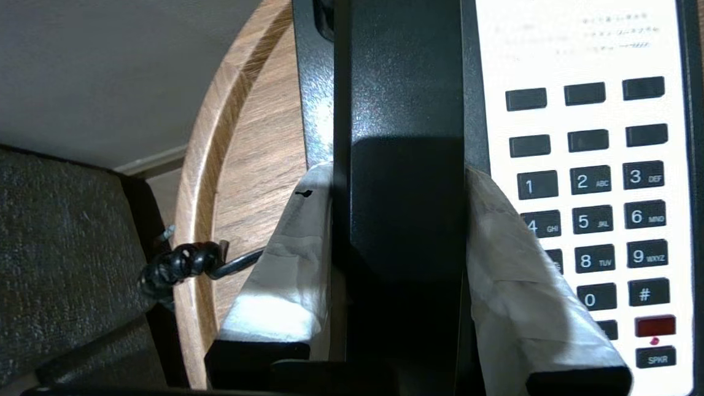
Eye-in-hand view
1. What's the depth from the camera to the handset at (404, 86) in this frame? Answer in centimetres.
11.2
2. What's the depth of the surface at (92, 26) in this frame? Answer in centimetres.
33.9
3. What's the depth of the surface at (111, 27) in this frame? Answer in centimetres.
34.9
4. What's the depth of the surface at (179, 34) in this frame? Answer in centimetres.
39.2
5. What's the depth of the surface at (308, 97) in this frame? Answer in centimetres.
14.7
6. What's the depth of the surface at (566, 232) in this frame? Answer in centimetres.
14.8
